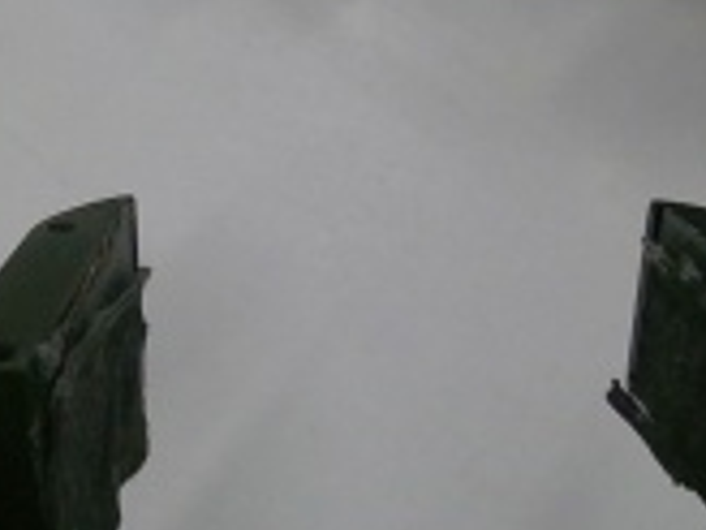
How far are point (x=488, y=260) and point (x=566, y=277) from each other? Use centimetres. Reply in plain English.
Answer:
It comes to 1.9 centimetres.
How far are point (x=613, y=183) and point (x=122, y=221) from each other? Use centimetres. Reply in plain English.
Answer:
It comes to 17.3 centimetres.
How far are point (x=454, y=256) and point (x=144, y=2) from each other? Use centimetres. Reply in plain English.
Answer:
It comes to 9.8 centimetres.
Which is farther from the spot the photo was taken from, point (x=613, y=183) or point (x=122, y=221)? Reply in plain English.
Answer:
Point (x=613, y=183) sits farther back.
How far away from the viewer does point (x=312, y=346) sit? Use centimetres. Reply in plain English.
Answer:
19.0 centimetres from the camera.
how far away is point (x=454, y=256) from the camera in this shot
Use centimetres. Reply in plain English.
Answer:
21.5 centimetres or so.
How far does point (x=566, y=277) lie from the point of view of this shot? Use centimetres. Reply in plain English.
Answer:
22.2 centimetres or so.
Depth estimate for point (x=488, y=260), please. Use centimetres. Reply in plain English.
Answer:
Depth: 21.8 centimetres.
